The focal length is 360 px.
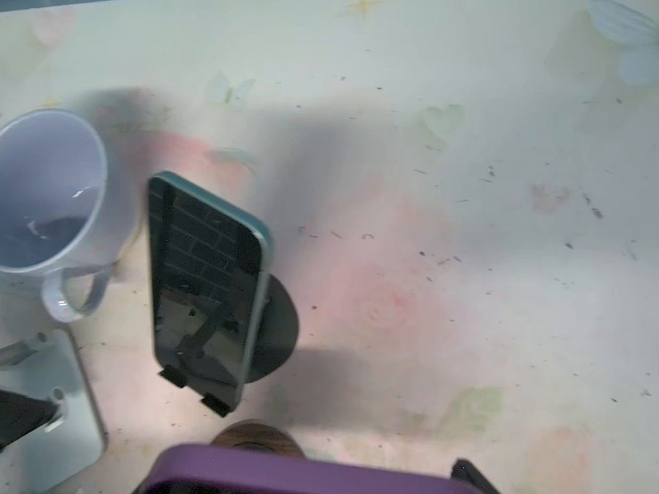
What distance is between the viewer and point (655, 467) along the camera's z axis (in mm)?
244

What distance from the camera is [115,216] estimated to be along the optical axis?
0.26 metres

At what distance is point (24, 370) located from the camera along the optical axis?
281 mm

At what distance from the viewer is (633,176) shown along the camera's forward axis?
298mm

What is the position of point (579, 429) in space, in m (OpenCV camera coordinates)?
(0.172, 0.119, 0.253)

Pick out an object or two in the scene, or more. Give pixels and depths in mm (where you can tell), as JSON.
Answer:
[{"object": "purple case", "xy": [318, 480]}, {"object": "black round-based stand", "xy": [279, 323], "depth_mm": 285}, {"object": "teal-cased phone", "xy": [202, 285], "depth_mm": 191}]

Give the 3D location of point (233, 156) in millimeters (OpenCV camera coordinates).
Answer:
(-89, -75, 330)

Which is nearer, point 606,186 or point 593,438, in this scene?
point 593,438

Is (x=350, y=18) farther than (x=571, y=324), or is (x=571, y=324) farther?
(x=350, y=18)

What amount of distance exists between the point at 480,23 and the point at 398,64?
0.259 ft

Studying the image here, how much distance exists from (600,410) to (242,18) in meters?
0.43

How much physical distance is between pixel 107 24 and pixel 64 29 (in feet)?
0.17

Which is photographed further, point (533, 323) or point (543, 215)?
point (543, 215)

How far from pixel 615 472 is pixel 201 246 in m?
0.30

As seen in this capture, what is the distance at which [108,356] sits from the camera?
0.29 meters

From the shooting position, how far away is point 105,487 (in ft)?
0.86

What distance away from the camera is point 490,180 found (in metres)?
0.30

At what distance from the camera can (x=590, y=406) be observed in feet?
0.84
